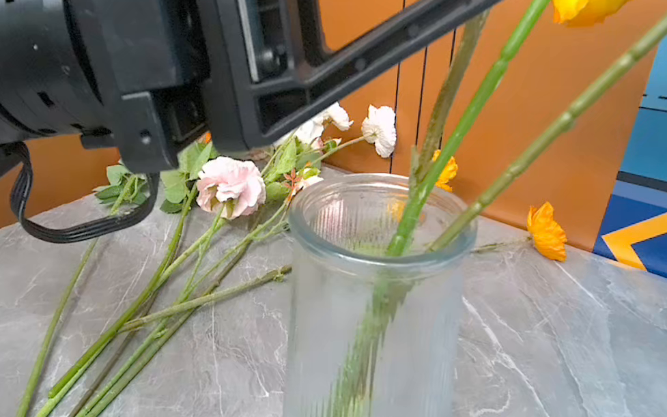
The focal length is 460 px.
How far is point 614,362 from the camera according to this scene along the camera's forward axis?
39.1 centimetres

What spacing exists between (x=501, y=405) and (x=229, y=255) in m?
0.29

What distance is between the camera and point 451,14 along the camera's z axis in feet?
0.39

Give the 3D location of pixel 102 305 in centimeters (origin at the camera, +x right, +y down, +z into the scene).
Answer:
(-22.7, 8.9, 43.0)

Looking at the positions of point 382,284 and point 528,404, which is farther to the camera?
point 528,404

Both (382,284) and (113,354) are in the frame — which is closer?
(382,284)

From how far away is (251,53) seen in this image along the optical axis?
0.11m

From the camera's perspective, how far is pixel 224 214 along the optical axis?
0.53 meters

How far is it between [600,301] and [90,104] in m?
0.47

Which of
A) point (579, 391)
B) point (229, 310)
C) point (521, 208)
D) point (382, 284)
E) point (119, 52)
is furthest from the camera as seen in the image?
point (521, 208)

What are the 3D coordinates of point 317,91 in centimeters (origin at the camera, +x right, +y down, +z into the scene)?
(-0.5, -2.9, 12.2)

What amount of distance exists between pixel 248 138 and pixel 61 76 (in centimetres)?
5.9

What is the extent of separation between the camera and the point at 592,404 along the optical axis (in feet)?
1.16

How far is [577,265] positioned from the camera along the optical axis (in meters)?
0.51

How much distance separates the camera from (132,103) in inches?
4.20

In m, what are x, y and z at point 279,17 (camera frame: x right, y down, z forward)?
(-0.014, -0.044, 0.115)

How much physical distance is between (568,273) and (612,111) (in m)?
0.16

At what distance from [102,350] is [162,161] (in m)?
0.34

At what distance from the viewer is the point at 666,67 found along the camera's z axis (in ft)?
1.54

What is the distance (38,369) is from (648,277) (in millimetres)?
574

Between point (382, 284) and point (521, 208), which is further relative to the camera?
point (521, 208)

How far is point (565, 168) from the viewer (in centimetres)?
55.6

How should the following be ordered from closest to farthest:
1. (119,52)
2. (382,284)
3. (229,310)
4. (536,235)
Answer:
(119,52)
(382,284)
(229,310)
(536,235)
